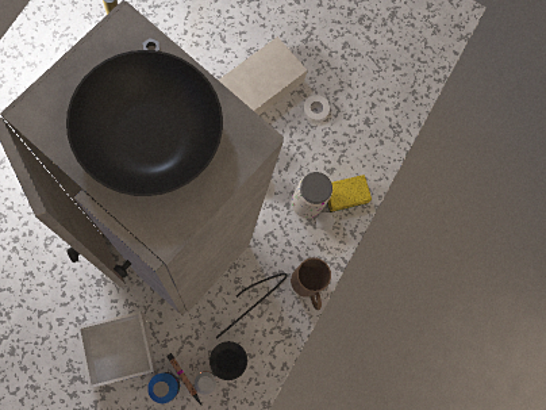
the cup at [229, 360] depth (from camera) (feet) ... 4.6
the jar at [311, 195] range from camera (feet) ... 4.5
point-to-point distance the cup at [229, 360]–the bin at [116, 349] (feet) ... 0.8
